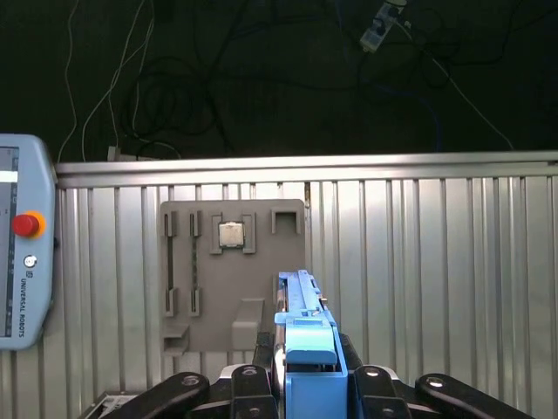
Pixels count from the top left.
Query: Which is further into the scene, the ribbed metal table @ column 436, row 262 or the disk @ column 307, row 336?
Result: ribbed metal table
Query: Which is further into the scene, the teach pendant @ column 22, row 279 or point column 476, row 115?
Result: point column 476, row 115
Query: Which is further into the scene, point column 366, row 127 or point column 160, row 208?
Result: point column 366, row 127
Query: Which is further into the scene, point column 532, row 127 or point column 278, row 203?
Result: point column 532, row 127
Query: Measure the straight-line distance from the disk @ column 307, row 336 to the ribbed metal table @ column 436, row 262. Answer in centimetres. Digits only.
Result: 44.6
